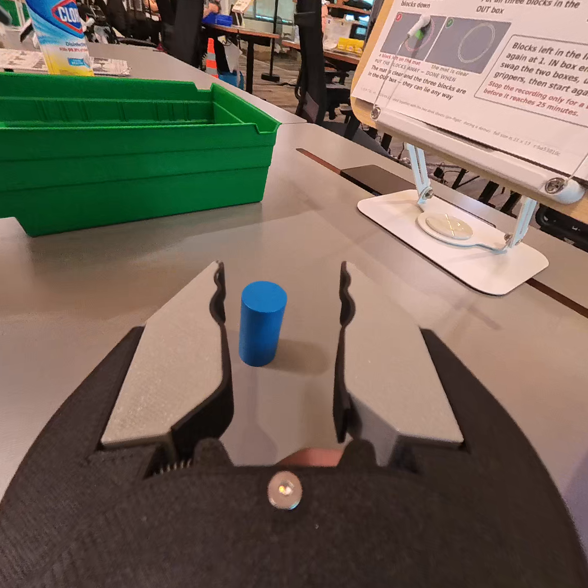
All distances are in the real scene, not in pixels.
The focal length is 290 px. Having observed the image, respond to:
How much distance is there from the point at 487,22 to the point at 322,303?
287 millimetres

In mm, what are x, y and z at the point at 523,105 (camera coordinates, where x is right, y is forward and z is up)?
(190, 247, 157)

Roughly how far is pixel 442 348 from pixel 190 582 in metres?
0.078

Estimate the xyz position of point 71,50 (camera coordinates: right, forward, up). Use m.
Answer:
(-0.445, 0.556, 0.483)

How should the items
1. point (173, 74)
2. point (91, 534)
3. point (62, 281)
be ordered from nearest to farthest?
point (91, 534), point (62, 281), point (173, 74)

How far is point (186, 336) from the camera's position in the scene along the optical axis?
87 millimetres

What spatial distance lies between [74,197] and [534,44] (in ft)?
1.386

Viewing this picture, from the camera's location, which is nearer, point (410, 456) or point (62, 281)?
point (410, 456)

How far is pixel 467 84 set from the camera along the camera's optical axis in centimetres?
27.5

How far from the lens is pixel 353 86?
1.205 feet

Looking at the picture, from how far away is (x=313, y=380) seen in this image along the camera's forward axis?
8.52 inches

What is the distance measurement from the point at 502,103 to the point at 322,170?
11.93 inches

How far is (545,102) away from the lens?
23.8 centimetres

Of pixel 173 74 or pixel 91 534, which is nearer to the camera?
pixel 91 534

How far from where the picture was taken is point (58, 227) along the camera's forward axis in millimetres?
285

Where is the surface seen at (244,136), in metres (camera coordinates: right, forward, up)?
(-0.056, 0.320, 0.176)

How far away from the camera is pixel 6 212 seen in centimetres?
25.3

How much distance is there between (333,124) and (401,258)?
1.650 meters

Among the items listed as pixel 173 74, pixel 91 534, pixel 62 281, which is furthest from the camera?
pixel 173 74

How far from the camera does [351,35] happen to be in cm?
295.0

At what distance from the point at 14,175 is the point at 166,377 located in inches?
11.41

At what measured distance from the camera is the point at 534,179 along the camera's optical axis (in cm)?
23.4

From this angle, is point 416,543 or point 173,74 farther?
point 173,74
